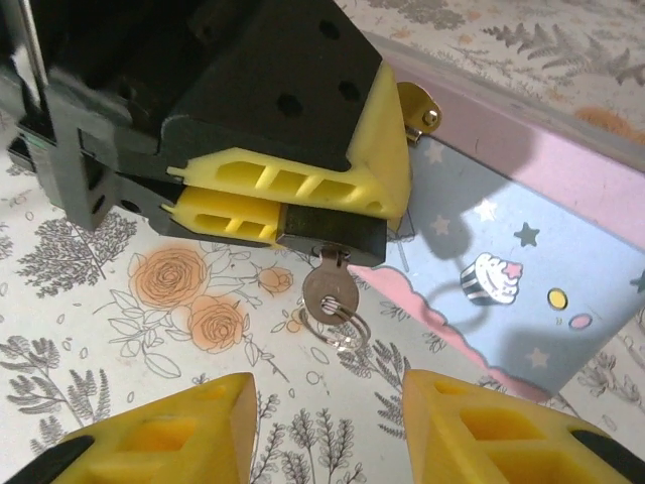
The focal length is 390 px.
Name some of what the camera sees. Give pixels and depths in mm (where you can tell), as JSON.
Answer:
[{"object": "wire ring", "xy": [343, 329]}, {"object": "silvery key", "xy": [328, 292], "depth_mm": 106}, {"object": "small dark padlock", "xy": [333, 239], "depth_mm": 105}]

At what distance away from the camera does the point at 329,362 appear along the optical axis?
0.190m

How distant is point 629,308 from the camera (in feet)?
0.339

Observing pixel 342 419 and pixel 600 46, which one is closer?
pixel 342 419

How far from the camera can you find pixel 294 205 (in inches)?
4.08

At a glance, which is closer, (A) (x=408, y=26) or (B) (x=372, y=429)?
(B) (x=372, y=429)

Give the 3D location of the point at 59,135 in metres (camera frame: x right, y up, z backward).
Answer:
(-0.053, 0.021, -0.077)

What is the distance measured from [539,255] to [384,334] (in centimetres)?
10.2

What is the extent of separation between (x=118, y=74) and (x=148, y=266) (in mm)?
162

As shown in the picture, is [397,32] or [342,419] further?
[397,32]

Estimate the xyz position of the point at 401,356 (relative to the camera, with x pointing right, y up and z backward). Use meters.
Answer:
(0.037, -0.056, -0.193)

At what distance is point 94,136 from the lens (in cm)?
7.5

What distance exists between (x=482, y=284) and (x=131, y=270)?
7.13 inches

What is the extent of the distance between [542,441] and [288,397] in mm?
135

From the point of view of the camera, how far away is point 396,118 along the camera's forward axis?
100 millimetres

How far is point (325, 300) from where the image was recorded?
106mm

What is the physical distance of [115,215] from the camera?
23.9 cm

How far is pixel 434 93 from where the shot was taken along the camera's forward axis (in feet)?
0.380
